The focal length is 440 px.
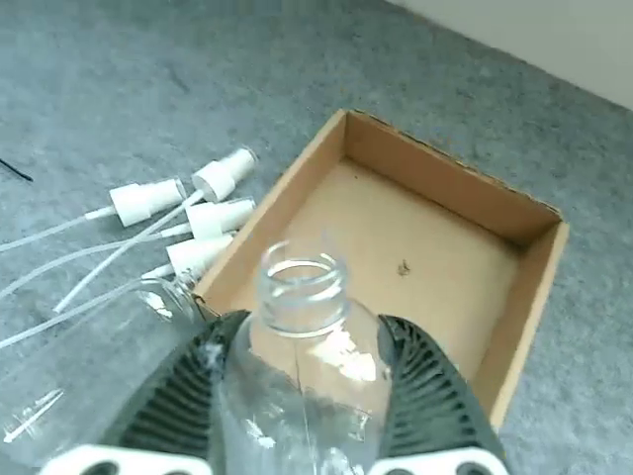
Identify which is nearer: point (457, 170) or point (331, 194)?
point (457, 170)

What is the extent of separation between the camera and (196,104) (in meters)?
0.33

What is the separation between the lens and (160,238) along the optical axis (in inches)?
10.93

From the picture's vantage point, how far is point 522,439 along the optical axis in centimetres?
23.8

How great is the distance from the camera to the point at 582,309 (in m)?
0.28

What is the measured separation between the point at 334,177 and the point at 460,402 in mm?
236

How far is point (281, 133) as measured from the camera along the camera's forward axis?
32.7cm

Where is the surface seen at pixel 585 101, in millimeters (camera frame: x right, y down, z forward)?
(215, -114, 373)

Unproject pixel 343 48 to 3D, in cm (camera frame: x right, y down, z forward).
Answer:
(1.3, -16.0, 37.7)

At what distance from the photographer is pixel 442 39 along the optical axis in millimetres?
396

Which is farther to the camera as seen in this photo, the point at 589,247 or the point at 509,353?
the point at 589,247

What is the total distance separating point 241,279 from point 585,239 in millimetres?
232

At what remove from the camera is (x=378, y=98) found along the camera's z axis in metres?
0.35

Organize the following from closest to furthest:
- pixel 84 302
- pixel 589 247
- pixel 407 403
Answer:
pixel 407 403 → pixel 84 302 → pixel 589 247

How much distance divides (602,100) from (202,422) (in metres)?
0.41

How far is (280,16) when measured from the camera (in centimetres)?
38.9

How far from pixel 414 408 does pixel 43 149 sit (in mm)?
312
